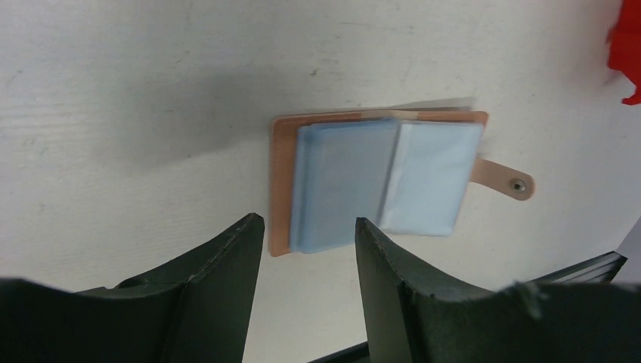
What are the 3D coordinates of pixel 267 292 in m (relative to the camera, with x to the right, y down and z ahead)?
(-0.041, 0.084, 0.258)

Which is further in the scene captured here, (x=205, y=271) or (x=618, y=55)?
(x=618, y=55)

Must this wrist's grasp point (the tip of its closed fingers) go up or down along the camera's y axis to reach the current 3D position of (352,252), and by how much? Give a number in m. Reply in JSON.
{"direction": "down", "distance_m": 0.040}

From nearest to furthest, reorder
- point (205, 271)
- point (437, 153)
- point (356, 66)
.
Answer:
point (205, 271) → point (356, 66) → point (437, 153)

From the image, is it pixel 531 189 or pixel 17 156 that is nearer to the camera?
pixel 17 156

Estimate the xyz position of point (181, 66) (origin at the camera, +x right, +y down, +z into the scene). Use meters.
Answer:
(-0.066, -0.057, 0.155)

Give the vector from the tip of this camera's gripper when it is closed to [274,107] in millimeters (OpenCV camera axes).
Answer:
(-20, -61, 35)

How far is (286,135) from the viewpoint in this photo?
0.636 ft

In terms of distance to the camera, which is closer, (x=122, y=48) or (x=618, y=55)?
(x=122, y=48)

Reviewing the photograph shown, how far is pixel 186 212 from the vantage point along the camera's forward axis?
0.638ft

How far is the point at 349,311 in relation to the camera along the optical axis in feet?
1.054

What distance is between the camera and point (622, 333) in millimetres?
29

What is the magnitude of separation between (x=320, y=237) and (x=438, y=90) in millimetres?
132

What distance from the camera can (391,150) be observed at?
22.0 cm

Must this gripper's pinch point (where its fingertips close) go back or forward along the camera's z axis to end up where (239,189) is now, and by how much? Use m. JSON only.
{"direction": "forward", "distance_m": 0.053}

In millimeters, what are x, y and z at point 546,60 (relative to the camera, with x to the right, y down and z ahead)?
(183, -100, 259)

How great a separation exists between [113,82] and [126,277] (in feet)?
0.388

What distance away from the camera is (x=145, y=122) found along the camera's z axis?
0.528ft

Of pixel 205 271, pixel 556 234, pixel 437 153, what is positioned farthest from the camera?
pixel 556 234

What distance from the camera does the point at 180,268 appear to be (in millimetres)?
84

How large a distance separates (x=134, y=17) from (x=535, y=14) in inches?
10.06

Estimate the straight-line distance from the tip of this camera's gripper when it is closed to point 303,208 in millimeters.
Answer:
65

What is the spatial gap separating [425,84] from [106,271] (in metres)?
0.233

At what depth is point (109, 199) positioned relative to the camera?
0.172 meters

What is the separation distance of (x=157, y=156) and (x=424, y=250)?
0.835 ft

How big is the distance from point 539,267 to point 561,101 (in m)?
0.279

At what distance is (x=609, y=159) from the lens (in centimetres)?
39.0
